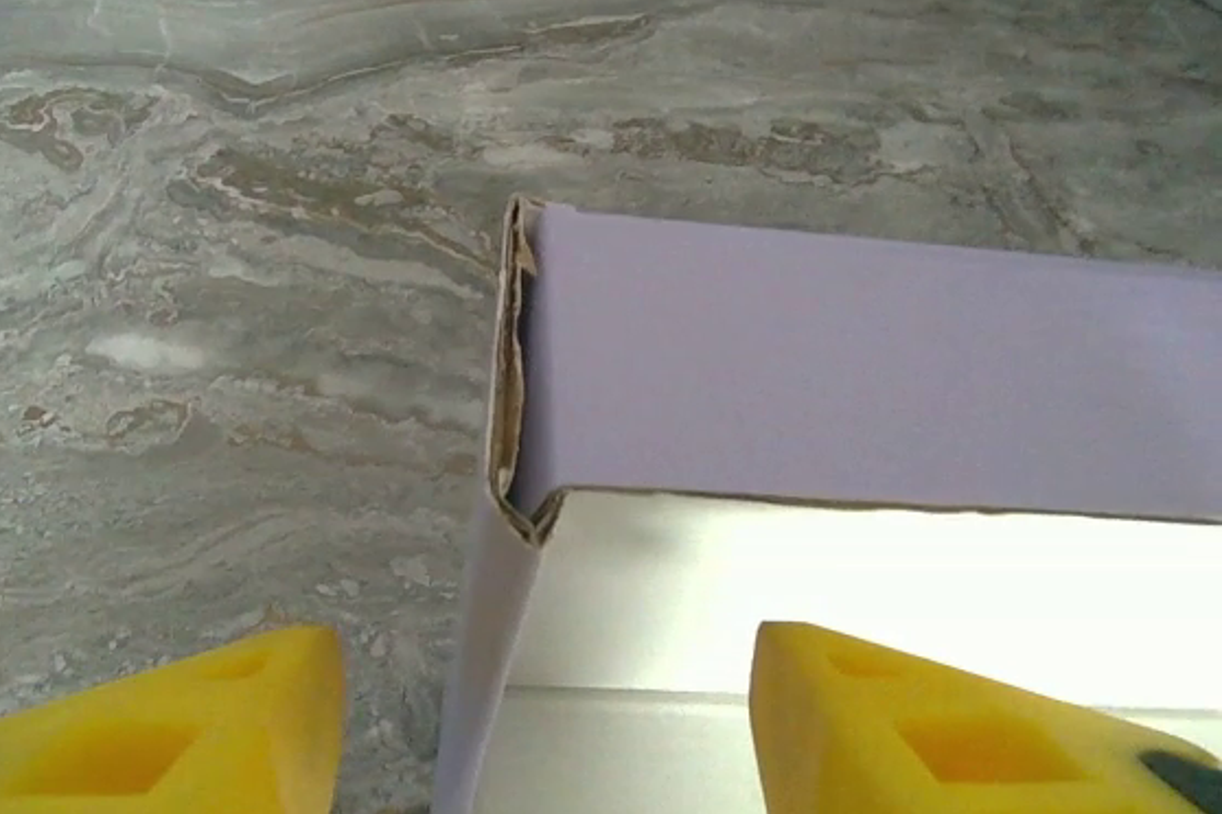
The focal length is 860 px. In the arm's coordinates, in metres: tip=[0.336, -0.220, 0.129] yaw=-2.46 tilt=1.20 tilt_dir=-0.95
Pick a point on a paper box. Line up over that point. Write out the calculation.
Paper box: pixel (942, 454)
Spot straight below the gripper: (544, 674)
Error right in the picture ≈ 0.033 m
Error up in the picture ≈ 0.011 m
Picture right, in the arm's axes = (cos(yaw), sin(yaw)) = (cos(-2.46), sin(-2.46)) = (-0.777, -0.630)
Picture up, in the arm's axes = (-sin(yaw), cos(yaw)) = (0.630, -0.777)
Move = error right * picture right + error up * picture up = 0.033 * (-0.777, -0.630) + 0.011 * (0.630, -0.777) = (-0.019, -0.029) m
Goal = tip + move = (0.336, -0.220) + (-0.019, -0.029) = (0.317, -0.249) m
Distance to move = sqrt((-0.019)^2 + (-0.029)^2) = 0.035 m
Lined up before the move (within 0.02 m)? 0.035 >= 0.02, so no
